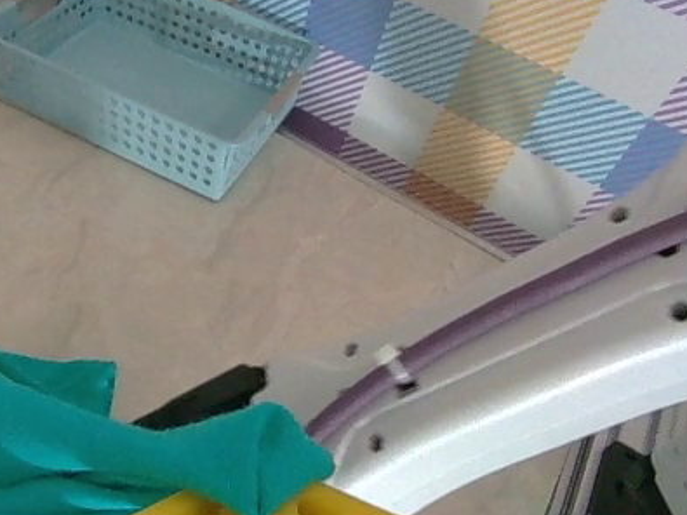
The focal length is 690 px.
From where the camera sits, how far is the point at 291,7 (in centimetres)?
74.6

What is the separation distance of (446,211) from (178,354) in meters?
0.39

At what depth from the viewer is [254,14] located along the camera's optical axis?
740 millimetres

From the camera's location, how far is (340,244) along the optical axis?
0.67 meters

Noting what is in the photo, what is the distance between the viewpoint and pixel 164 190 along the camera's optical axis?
2.144 ft

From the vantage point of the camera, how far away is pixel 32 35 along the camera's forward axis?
0.68 meters

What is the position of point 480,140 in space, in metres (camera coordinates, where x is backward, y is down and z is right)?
(-0.741, -0.124, 0.142)

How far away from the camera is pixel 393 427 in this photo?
220 millimetres

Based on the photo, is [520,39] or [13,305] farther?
[520,39]

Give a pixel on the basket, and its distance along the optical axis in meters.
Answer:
[146,80], 0.738 meters

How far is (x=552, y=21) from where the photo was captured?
2.103ft

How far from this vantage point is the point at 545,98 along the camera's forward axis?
686mm

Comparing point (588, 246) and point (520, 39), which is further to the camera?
point (520, 39)

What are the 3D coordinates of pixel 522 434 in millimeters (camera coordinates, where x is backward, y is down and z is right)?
(-220, 55, 55)

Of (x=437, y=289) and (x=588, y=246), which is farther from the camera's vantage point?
(x=437, y=289)

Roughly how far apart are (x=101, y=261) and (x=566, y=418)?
0.46 meters

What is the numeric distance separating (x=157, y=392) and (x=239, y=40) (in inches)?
16.82

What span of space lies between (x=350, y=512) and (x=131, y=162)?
0.64 meters
